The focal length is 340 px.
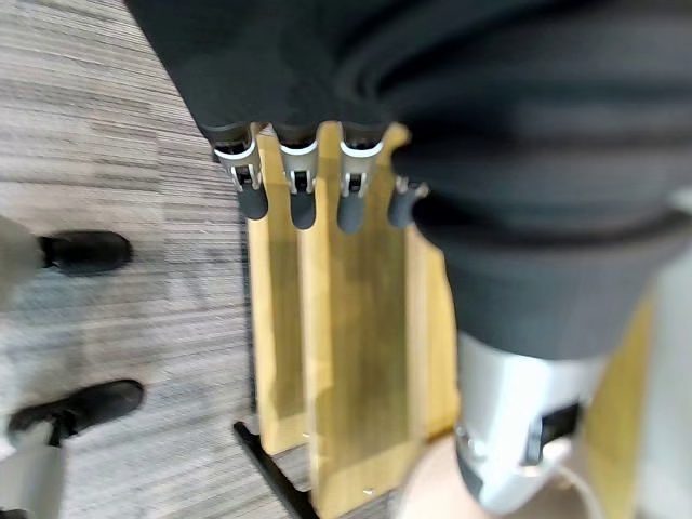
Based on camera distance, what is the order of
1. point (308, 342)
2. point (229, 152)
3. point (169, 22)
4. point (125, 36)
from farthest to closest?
point (125, 36) → point (308, 342) → point (229, 152) → point (169, 22)

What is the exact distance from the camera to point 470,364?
0.07 m

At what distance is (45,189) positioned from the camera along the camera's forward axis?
48.4cm

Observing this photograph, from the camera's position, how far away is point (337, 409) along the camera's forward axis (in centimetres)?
44.4

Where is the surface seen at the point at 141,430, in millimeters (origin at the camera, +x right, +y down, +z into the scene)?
(-360, 258, 577)

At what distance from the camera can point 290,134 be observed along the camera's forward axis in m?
0.12

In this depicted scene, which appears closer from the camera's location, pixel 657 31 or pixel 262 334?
pixel 657 31

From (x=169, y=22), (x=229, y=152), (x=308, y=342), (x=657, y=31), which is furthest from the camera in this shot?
(x=308, y=342)

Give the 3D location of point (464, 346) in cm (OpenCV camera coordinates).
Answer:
(2.2, 1.4, 6.8)

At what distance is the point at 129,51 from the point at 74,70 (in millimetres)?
84

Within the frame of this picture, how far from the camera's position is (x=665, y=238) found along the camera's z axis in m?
0.05

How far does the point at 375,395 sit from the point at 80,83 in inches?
24.57

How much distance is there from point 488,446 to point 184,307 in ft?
2.05

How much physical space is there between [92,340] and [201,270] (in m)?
0.19

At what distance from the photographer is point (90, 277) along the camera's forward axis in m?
0.52

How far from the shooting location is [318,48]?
0.06 metres

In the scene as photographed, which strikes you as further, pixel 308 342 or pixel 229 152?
pixel 308 342

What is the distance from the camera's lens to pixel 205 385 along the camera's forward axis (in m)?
0.63

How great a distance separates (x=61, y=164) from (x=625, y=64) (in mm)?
656

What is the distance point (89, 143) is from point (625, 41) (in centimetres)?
65.6

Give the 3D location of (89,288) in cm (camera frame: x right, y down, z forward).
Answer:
(-40.6, 1.4, 52.3)

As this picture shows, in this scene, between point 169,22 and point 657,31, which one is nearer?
point 657,31

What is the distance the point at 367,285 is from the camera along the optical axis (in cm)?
46.0
